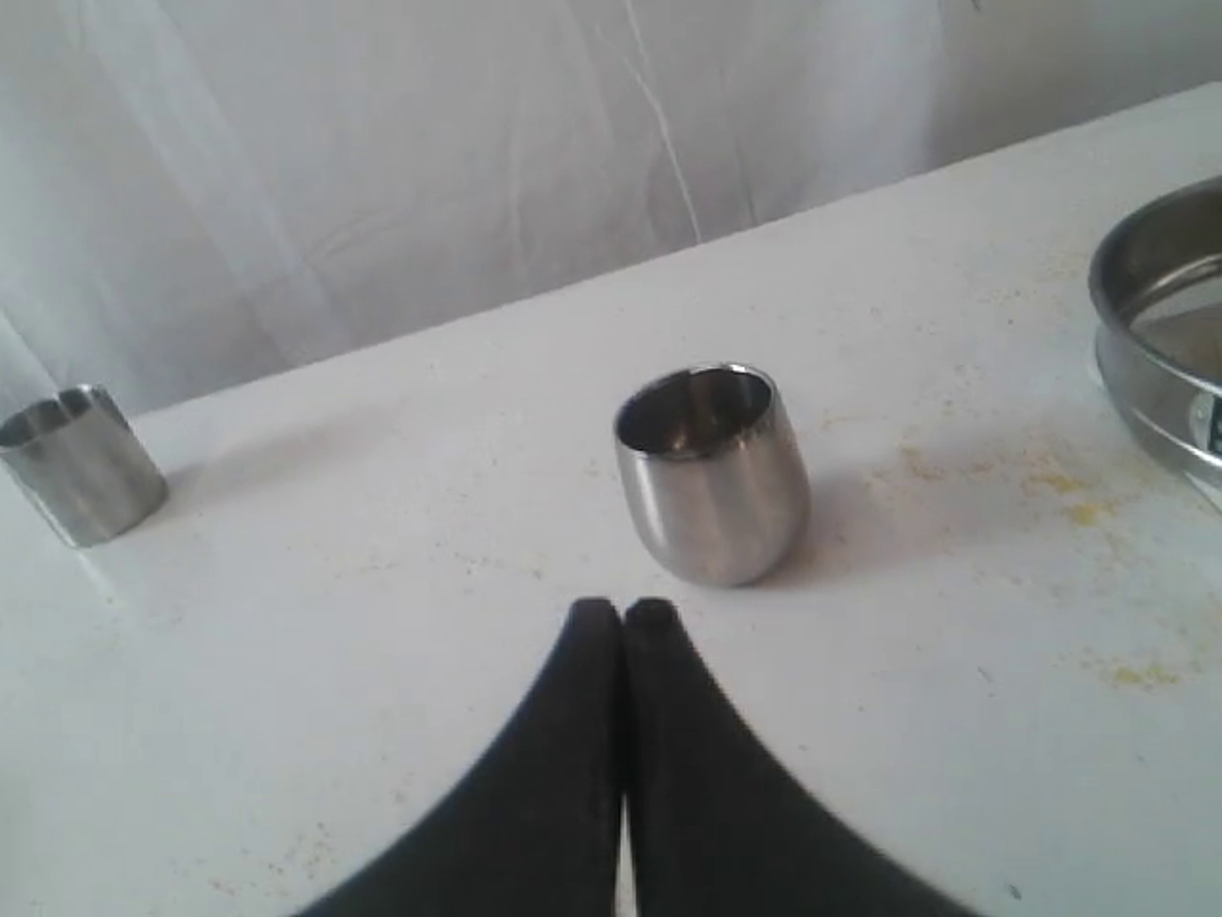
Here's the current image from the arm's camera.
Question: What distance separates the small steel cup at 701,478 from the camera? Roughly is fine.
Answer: ~0.34 m.

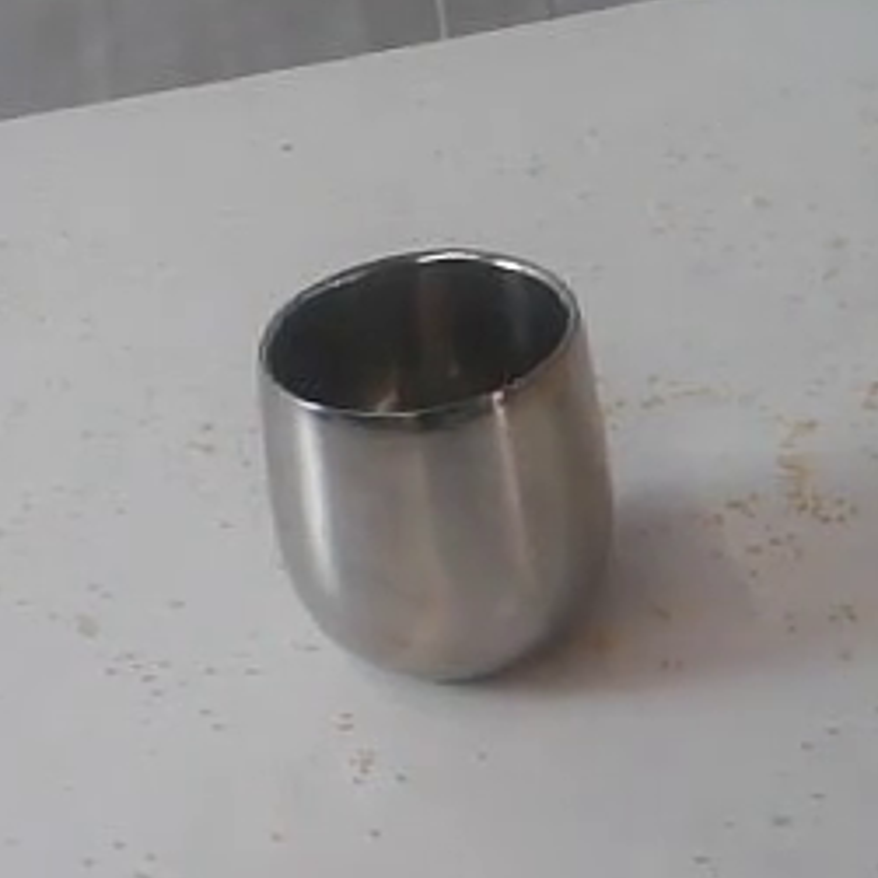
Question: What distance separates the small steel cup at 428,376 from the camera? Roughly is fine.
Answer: ~0.39 m.

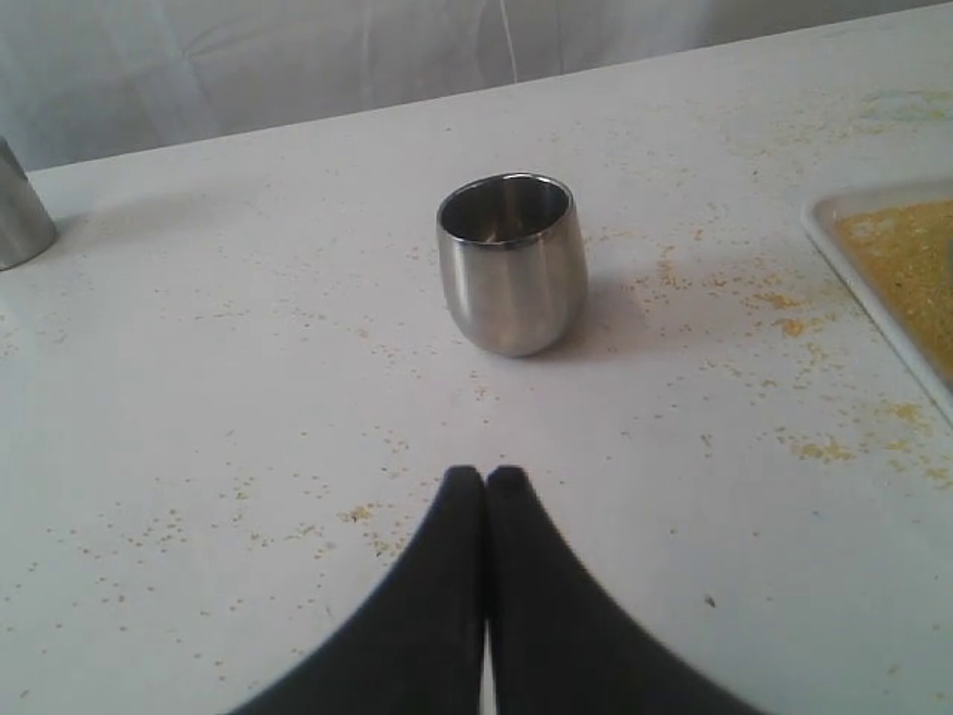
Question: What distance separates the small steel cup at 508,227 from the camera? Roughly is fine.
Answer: ~0.39 m.

